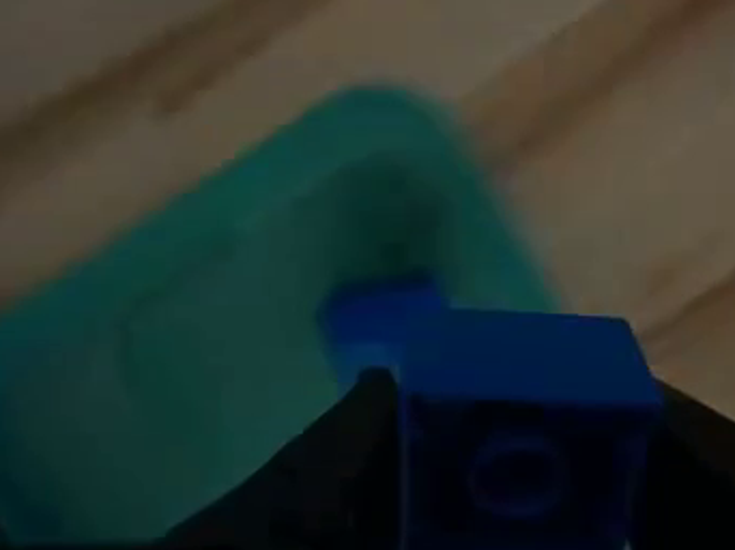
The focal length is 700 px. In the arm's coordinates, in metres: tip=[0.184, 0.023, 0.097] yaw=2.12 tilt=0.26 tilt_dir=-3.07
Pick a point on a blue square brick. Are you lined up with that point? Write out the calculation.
Blue square brick: pixel (521, 437)
Where the gripper would land: (509, 398)
Gap right in the image ~ -0.005 m
Gap up in the image ~ 0.004 m
Image right, in the arm's axes = (cos(yaw), sin(yaw)) = (cos(2.12), sin(2.12)) = (-0.522, 0.853)
Image up, in the arm's axes = (-sin(yaw), cos(yaw)) = (-0.853, -0.522)
Move = gap right * image right + gap up * image up = -0.005 * (-0.522, 0.853) + 0.004 * (-0.853, -0.522) = (-0.001, -0.006) m
New position = tip + move = (0.184, 0.023) + (-0.001, -0.006) = (0.183, 0.017) m
Distance to move = sqrt((-0.001)**2 + (-0.006)**2) = 0.006 m
Lined up (within 0.02 m)? 0.006 < 0.02, so yes
